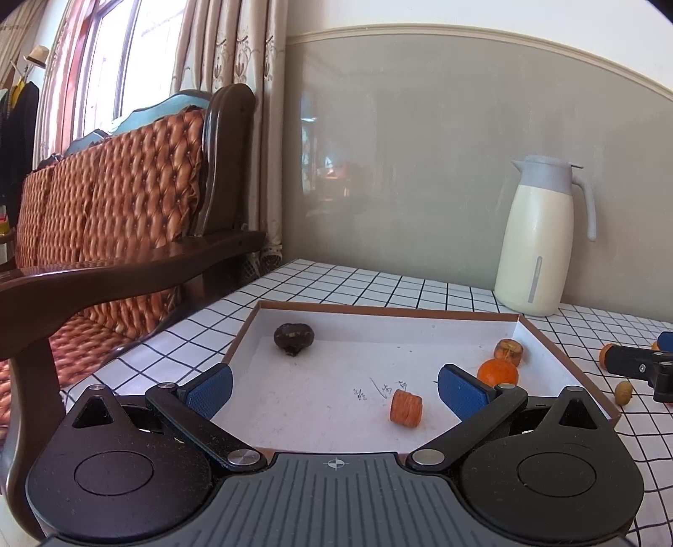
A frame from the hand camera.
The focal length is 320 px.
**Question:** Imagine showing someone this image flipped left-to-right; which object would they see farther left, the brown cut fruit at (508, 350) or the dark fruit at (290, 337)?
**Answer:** The brown cut fruit.

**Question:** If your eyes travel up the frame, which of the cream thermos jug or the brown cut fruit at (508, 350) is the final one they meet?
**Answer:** The cream thermos jug.

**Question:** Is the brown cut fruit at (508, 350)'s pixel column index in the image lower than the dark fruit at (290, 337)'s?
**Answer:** No.

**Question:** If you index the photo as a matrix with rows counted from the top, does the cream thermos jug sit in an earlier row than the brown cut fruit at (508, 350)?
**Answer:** Yes.

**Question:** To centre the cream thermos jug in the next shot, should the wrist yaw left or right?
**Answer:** Right.

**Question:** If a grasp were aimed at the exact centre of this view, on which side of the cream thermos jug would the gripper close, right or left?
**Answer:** Left.

